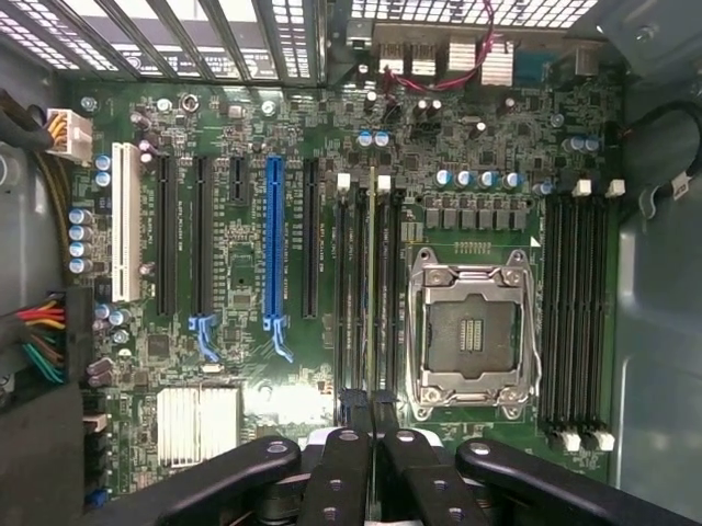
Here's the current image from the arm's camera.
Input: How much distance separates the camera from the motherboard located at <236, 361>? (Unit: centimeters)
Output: 25.2 cm, roughly.
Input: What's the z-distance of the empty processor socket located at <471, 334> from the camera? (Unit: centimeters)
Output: That's 25.6 cm.
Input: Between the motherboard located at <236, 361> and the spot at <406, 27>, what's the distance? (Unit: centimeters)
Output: 20.3 cm
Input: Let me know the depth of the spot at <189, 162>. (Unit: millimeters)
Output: 246 mm.
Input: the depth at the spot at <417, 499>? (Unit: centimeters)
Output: 7.9 cm, roughly.
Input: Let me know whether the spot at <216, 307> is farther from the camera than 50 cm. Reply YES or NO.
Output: NO
